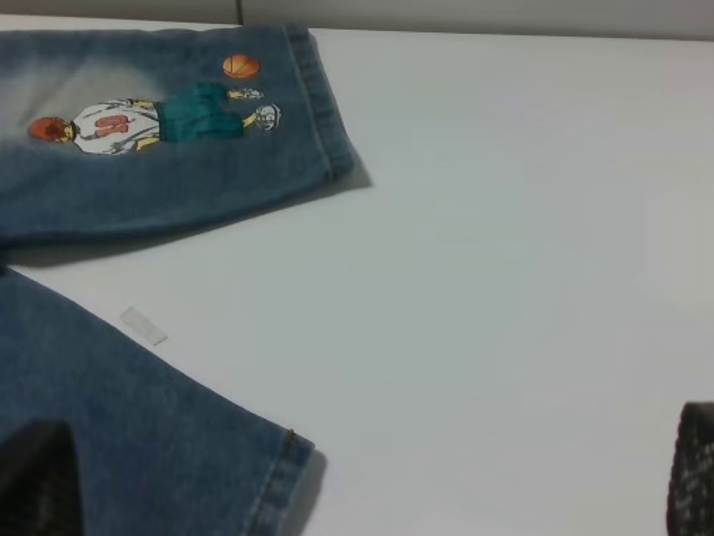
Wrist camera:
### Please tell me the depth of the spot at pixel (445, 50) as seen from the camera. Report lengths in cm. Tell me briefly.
The depth of the spot at pixel (445, 50) is 67 centimetres.

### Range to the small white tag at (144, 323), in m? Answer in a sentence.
The z-distance from the camera to the small white tag at (144, 323) is 0.48 metres.

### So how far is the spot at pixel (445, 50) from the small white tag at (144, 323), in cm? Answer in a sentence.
The distance separating the spot at pixel (445, 50) and the small white tag at (144, 323) is roughly 34 centimetres.

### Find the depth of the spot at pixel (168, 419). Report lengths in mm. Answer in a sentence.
In this image, the depth of the spot at pixel (168, 419) is roughly 438 millimetres.

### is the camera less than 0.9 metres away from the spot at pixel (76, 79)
Yes.

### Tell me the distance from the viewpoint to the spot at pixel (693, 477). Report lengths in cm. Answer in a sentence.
Relative to the camera, the spot at pixel (693, 477) sits at a depth of 10 centimetres.

